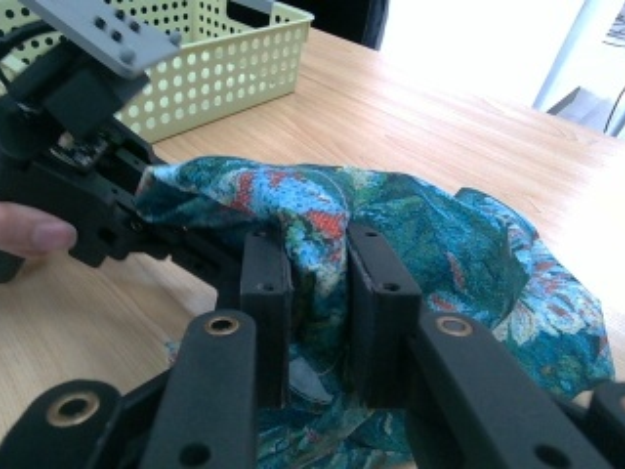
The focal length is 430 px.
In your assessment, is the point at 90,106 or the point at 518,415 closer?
the point at 518,415

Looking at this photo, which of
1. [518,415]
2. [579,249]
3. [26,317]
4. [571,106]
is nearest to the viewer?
[518,415]

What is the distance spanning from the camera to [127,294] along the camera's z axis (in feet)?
0.809

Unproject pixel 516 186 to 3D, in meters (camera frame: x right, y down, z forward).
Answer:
(0.182, -0.043, 0.397)

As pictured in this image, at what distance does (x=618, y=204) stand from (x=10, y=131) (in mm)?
456

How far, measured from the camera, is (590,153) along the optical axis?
0.465m

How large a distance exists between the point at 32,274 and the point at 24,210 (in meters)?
0.097

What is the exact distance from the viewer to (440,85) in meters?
0.561

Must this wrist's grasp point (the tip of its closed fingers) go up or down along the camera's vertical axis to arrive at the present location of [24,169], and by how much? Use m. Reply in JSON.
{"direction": "up", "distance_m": 0.033}

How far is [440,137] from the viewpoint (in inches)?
17.67

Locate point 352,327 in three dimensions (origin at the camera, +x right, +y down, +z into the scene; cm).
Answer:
(0.8, 1.9, 8.9)

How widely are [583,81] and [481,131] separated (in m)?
2.319

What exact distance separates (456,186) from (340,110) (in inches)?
6.34

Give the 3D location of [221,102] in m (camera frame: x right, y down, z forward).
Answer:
(-0.090, -0.130, 0.412)

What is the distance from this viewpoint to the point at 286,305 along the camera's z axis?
0.250 ft

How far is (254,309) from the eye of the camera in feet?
0.247

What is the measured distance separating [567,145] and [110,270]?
1.523ft

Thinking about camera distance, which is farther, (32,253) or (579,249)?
(579,249)

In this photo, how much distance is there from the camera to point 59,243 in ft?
0.586

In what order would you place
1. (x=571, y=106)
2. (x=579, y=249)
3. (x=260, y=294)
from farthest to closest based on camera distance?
(x=571, y=106) → (x=579, y=249) → (x=260, y=294)

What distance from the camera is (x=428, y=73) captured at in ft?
1.932

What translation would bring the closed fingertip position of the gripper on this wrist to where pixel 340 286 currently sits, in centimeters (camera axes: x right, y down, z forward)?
(0.7, 0.4, -2.3)

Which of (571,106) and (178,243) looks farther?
(571,106)

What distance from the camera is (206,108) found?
400mm

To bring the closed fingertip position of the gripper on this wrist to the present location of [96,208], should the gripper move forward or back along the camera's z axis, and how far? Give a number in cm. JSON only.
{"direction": "forward", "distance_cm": 6.4}

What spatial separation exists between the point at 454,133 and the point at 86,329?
0.394 metres

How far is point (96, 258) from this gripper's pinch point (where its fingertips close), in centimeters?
13.0
